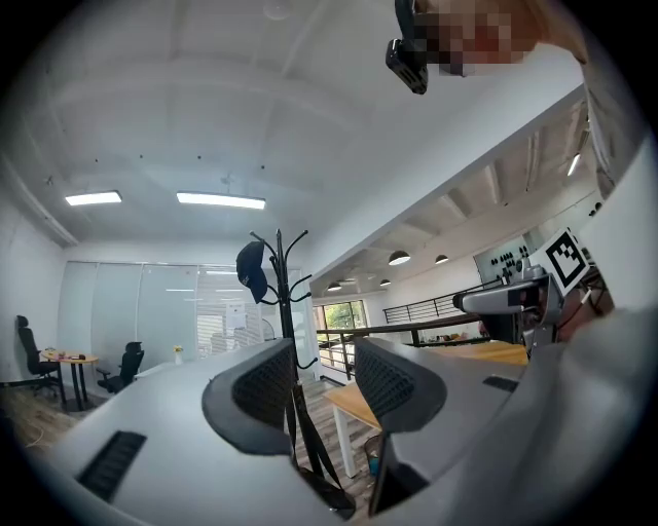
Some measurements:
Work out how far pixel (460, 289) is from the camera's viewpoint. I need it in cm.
465.5 centimetres.
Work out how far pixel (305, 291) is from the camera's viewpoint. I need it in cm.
309.1 centimetres.
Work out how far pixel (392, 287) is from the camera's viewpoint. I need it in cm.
696.4 centimetres.
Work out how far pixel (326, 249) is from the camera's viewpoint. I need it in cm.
280.7 centimetres.
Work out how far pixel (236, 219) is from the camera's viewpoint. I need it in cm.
274.1 centimetres.
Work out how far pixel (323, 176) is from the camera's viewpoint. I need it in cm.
263.6 centimetres.
